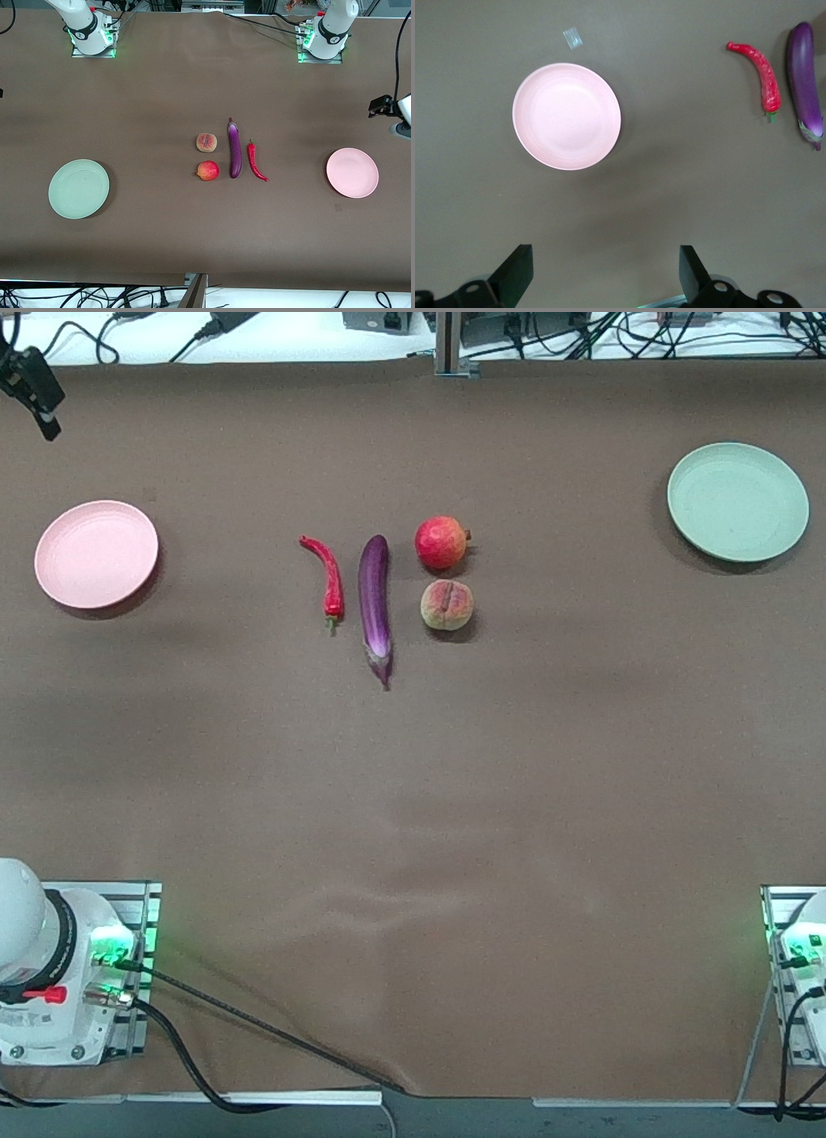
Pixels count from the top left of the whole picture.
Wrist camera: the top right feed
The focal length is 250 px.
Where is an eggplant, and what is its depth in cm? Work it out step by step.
Pixel: (805, 81)
Edges: (796, 25), (810, 142)
Apparent span = sqrt((810 - 796)^2 + (142 - 25)^2) = 118 px
True span ≈ 22.7 cm
Distance from the camera = focal length * true span / apparent span = 250 * 22.7 / 118 = 48.1 cm
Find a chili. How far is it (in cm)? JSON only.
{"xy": [761, 74], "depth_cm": 46.2}
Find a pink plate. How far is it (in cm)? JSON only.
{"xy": [566, 115], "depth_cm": 47.1}
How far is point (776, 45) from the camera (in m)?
0.461
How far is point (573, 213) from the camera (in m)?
0.542
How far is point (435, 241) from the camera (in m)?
0.548
